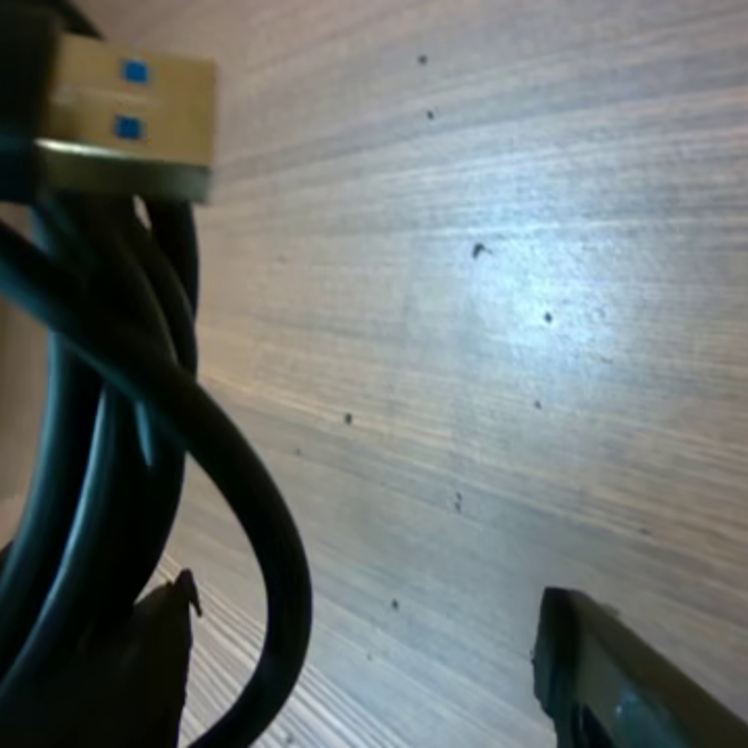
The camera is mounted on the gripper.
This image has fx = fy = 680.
Estimate the gold USB plug @ [134, 94]'s real width, not how big it looks in the image. Answer in inches. Just the number.
0.6

So how far away from us is the gold USB plug @ [134, 94] in this picture (inches)? Just the number.
2.5

